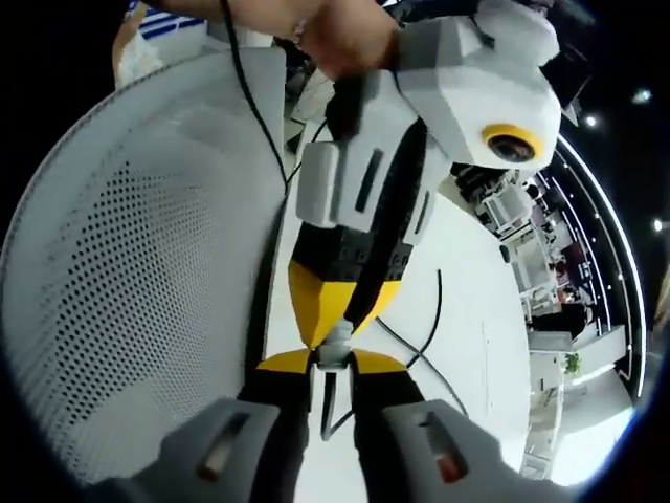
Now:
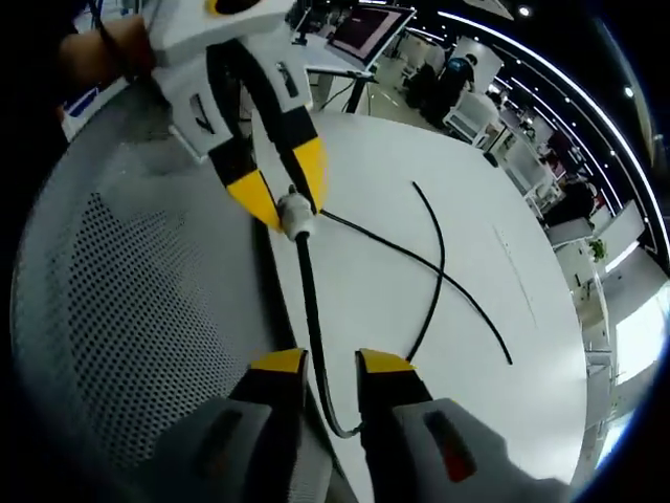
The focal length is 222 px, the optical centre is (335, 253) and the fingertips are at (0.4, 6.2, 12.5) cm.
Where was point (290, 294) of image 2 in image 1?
[278, 316]
